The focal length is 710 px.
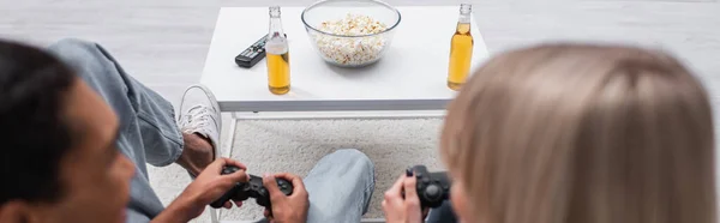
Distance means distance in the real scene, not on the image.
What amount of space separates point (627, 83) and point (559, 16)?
206cm

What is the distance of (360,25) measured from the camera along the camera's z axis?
1.50 metres

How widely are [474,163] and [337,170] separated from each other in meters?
0.73

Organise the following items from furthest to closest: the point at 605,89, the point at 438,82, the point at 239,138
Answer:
the point at 239,138 → the point at 438,82 → the point at 605,89

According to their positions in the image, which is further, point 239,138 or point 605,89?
point 239,138

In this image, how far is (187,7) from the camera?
2.54 m

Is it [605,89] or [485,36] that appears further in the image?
[485,36]

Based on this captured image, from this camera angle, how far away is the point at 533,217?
0.59 m

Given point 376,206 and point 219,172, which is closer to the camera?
point 219,172

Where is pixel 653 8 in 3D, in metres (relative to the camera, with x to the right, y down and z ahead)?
(1.05, -0.37, 2.54)

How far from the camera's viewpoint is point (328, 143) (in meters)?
1.84

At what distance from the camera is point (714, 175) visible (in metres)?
0.61

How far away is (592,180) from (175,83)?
1.70 metres

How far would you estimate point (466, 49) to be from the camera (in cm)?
138

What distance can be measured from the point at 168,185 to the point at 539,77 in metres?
1.31

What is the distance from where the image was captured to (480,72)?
1.97 feet

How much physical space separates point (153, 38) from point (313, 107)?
113cm

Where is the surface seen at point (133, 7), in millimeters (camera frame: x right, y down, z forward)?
(-812, -372, 2541)

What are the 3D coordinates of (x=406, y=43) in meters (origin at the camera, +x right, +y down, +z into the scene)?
(0.10, -0.15, 1.59)

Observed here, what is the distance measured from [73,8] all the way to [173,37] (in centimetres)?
46

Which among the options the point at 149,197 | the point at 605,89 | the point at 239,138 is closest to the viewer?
the point at 605,89

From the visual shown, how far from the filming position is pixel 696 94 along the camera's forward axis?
541 mm

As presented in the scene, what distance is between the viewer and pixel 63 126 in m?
0.54
